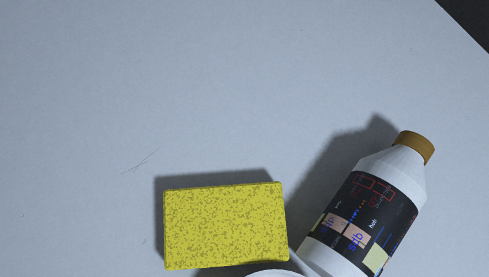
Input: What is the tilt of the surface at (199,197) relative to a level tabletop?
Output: 0°.
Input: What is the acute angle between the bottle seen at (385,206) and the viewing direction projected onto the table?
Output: 37°.
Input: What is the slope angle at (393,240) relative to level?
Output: 44°.
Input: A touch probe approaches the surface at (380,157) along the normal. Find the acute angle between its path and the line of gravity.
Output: 53°.
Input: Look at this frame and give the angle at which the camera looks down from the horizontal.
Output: 73°.
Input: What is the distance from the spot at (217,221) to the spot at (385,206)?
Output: 13 centimetres.
